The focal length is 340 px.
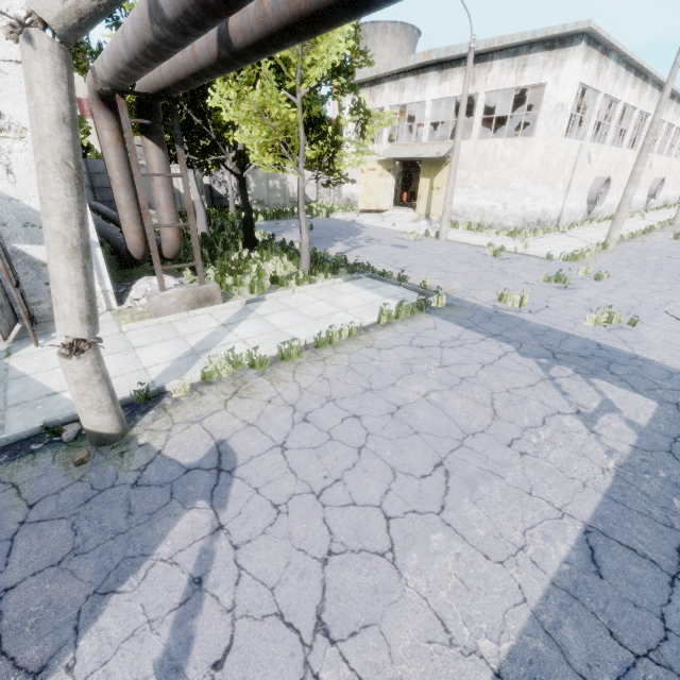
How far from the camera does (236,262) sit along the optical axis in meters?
13.0

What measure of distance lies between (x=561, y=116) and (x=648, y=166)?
22370mm

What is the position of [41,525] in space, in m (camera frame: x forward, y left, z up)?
(3.67, 3.22, -2.00)

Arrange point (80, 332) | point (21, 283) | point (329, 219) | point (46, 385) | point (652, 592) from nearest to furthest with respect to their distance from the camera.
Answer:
point (652, 592) < point (80, 332) < point (46, 385) < point (21, 283) < point (329, 219)

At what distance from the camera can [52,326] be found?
808 cm

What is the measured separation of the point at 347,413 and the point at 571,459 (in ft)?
10.5

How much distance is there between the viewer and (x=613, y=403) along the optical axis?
232 inches

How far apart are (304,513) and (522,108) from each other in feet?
162

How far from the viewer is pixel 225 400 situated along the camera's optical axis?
571 cm

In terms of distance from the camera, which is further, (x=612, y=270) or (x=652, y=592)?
(x=612, y=270)

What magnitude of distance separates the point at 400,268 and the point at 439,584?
1162cm

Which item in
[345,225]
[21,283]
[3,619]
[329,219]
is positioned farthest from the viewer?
[329,219]

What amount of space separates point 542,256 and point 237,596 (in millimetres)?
17747

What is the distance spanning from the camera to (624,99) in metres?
23.1

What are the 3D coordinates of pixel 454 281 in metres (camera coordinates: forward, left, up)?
(12.22, -4.10, 2.12)

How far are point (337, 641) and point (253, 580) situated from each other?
0.92 metres

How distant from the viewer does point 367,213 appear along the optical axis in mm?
30531

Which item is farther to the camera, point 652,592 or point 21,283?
point 21,283

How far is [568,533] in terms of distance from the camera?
3727 millimetres

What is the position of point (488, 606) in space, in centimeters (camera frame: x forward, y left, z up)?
(309, -135, -242)

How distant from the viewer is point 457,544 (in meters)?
3.59

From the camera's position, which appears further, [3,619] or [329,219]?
[329,219]

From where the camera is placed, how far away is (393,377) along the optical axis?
21.1 feet
